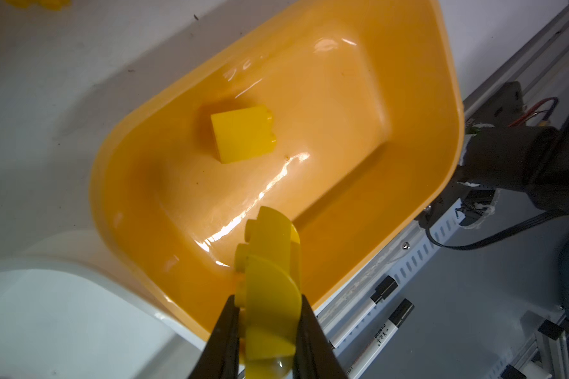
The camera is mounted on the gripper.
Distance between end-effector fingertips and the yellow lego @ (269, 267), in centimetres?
3.6
